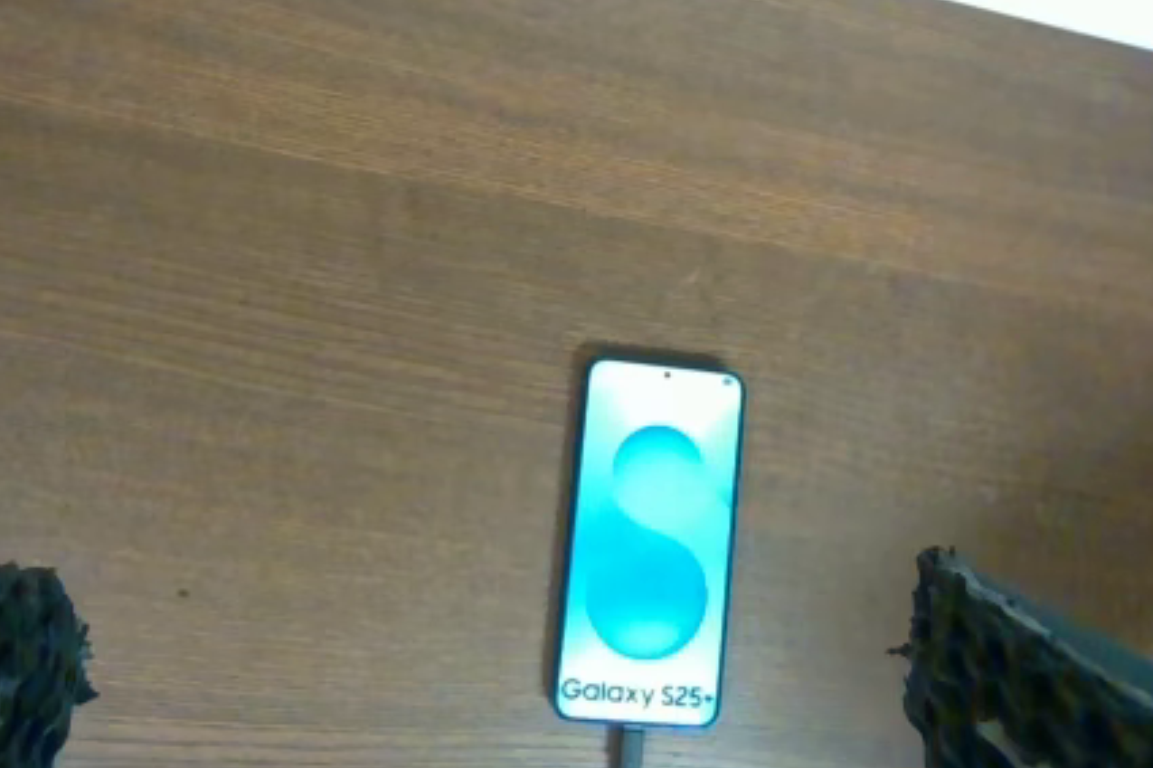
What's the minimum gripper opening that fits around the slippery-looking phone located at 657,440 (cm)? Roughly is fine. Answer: 7 cm.
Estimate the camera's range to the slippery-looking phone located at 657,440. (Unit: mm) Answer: 401 mm.
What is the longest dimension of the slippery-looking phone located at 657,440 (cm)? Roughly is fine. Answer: 16 cm.
